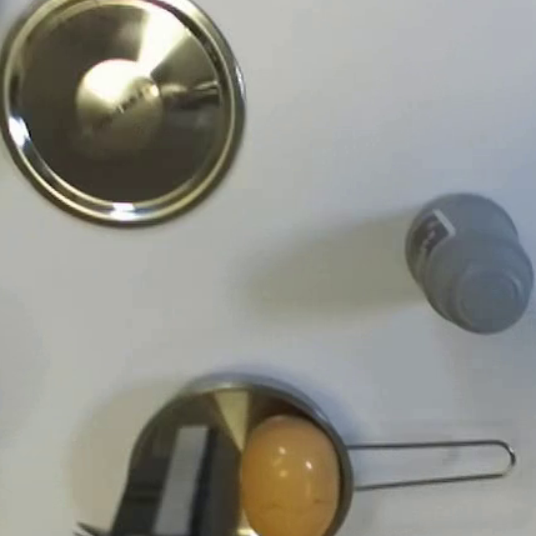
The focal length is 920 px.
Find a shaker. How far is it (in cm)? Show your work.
Position in the image: (467, 256)
Edges: (419, 286), (519, 242)
Apparent size = sqrt((519 - 419)**2 + (286 - 242)**2) = 109 px
Actual size ~ 3.8 cm
Distance = focal length * actual size / apparent size = 920 * 3.8 / 109 = 32.1 cm
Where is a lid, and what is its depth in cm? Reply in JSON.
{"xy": [118, 69], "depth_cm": 36.0}
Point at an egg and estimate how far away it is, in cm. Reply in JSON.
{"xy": [289, 472], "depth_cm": 38.7}
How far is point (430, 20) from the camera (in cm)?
34.8
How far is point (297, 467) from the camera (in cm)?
38.8
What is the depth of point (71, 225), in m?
0.388
